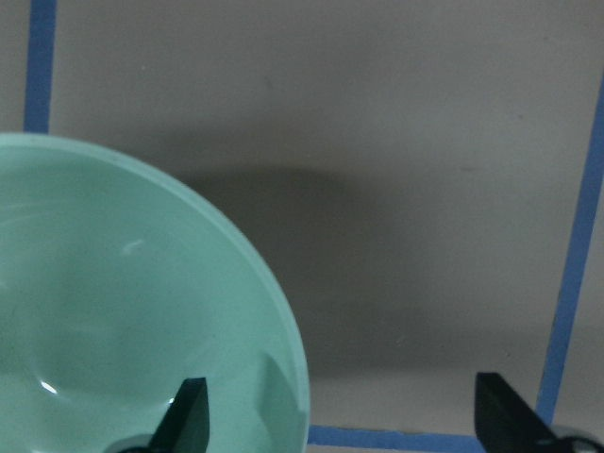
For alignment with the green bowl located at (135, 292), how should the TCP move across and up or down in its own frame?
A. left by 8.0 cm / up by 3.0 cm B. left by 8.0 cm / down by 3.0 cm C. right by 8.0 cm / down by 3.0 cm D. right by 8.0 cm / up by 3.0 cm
A
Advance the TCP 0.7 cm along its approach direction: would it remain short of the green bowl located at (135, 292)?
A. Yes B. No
A
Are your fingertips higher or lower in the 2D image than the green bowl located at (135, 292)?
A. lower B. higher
A
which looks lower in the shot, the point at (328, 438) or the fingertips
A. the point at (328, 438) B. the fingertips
A
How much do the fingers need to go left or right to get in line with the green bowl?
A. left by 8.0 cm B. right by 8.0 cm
A
